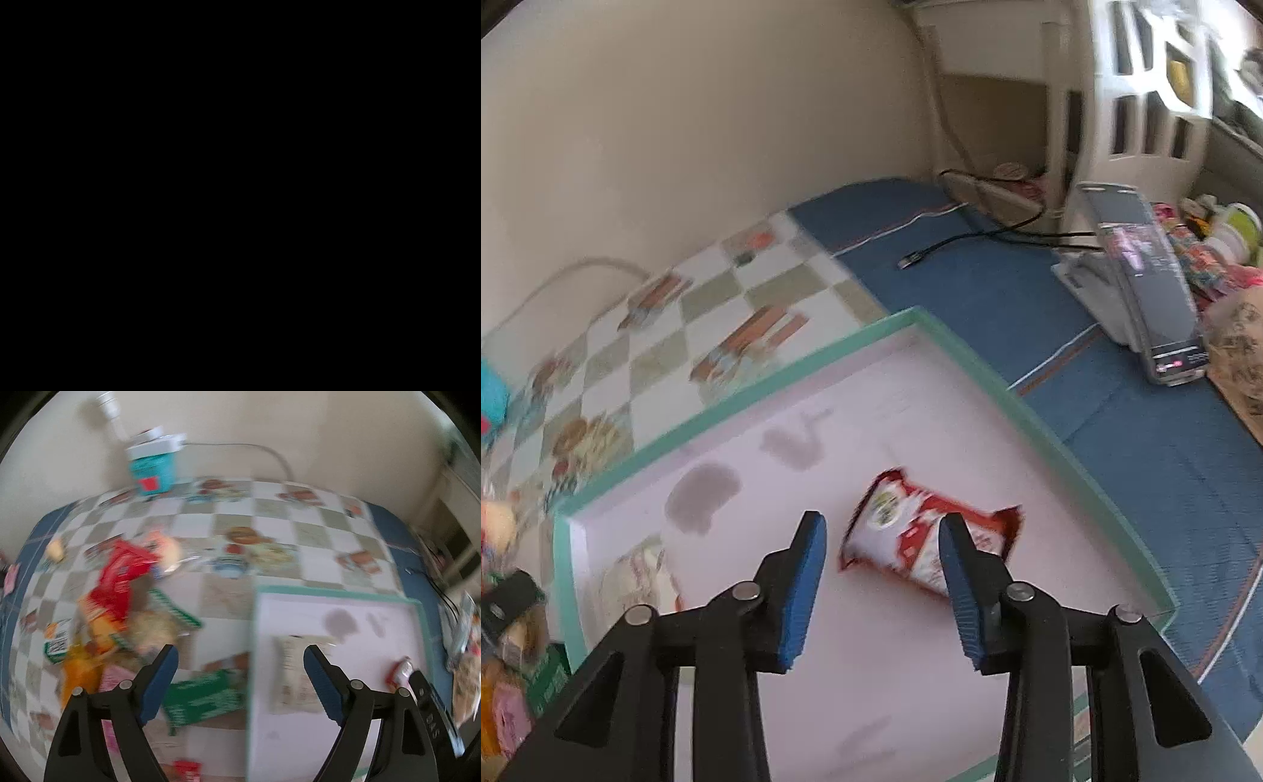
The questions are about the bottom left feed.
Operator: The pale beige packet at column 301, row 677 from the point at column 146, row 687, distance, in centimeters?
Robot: 14.3 centimeters
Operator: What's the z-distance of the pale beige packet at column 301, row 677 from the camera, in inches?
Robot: 6.4 inches
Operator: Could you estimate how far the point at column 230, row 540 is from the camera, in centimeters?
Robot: 26.4 centimeters
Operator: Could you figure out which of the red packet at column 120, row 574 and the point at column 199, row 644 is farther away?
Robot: the point at column 199, row 644
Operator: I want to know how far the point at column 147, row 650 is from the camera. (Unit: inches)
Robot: 6.4 inches
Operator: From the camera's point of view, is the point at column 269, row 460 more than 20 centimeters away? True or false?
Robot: true
